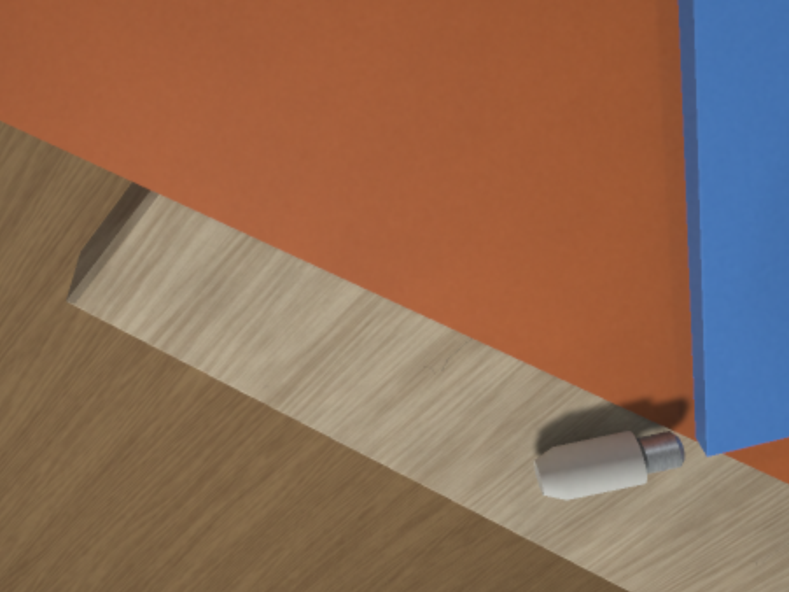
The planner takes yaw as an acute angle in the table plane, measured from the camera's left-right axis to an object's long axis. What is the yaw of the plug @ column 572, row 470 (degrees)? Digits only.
10
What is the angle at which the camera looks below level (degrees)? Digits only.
52
